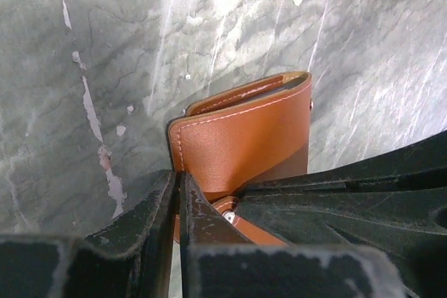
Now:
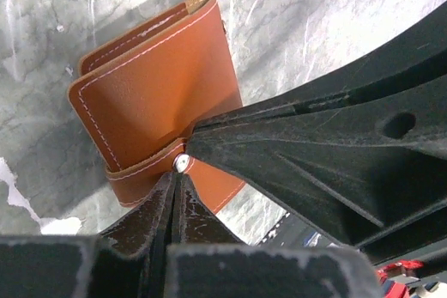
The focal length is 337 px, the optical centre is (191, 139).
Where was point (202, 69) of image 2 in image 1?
[288, 125]
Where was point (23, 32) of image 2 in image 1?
[163, 77]
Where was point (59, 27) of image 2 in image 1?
[187, 76]
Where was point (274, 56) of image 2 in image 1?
[329, 117]
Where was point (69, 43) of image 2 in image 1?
[190, 89]
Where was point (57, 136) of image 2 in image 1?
[161, 166]
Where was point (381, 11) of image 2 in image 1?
[415, 87]
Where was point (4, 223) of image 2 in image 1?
hidden
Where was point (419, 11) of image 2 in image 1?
[444, 90]
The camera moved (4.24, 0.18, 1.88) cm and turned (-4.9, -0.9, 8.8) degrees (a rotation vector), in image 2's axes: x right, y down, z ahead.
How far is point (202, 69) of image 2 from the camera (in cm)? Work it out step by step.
Same point in image 1: (288, 125)
Lens distortion: small
Corrected for the turn = (288, 125) rotated by (4.9, 0.9, -8.8) degrees = (289, 81)
Disparity in x = 289 - 202 = 87 px
Pixels from centre = 289 - 191 = 98 px
Depth = (focal length * move right - pixels from centre * move ahead) / disparity = (337 * 4.24 - 98 * 1.88) / 87 = (1428.88 - 184.24) / 87 = 1244.64 / 87 = 14.3 cm
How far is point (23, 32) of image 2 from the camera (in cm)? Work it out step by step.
Same point in image 1: (163, 77)
Lens distortion: small
Corrected for the turn = (163, 77) rotated by (4.9, 0.9, -8.8) degrees = (156, 52)
Disparity in x = 156 - 23 = 133 px
Pixels from centre = 156 - 191 = -35 px
Depth = (focal length * move right - pixels from centre * move ahead) / disparity = (337 * 4.24 - (-35) * 1.88) / 133 = (1428.88 - (-65.8)) / 133 = 1494.68 / 133 = 11.2 cm
